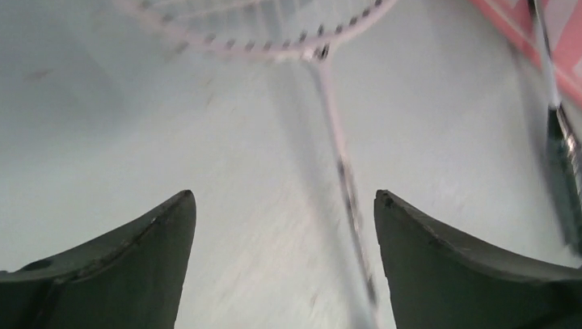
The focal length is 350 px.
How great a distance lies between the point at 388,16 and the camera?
21.0cm

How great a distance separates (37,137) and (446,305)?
172mm

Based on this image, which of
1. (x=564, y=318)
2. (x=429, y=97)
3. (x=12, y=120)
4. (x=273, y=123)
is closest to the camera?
(x=564, y=318)

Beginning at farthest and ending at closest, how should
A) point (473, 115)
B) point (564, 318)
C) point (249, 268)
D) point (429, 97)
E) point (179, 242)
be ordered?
point (473, 115) > point (429, 97) > point (249, 268) > point (179, 242) > point (564, 318)

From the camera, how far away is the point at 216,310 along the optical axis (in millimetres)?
216

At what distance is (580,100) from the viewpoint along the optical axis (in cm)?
29.8

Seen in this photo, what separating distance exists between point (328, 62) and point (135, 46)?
104mm

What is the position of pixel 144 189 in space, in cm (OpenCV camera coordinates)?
(-7.6, 1.3, 17.8)

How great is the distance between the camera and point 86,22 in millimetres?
148

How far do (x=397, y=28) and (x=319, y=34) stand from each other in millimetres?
55

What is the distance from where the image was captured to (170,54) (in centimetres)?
16.6

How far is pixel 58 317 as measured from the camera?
0.201 ft

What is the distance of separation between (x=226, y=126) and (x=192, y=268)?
3.35 inches

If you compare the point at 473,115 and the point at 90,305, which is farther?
the point at 473,115

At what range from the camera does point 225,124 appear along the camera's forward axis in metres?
0.187

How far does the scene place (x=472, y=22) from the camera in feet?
0.780

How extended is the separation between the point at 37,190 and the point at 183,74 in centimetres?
8.6

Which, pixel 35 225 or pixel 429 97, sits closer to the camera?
pixel 35 225

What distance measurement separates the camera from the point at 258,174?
7.96 inches

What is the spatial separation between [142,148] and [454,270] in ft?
0.487

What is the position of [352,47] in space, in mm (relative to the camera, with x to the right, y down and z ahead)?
(37, -70, 205)

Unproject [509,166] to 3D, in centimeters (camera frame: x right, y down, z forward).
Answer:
(18.8, 0.2, 29.8)

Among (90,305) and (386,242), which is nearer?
(90,305)
